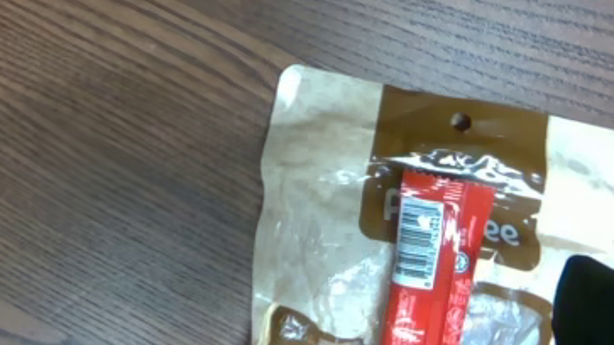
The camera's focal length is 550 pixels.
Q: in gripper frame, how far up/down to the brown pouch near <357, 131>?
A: down 47 mm
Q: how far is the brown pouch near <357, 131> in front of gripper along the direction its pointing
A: approx. 134 mm
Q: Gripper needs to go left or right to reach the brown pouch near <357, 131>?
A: right
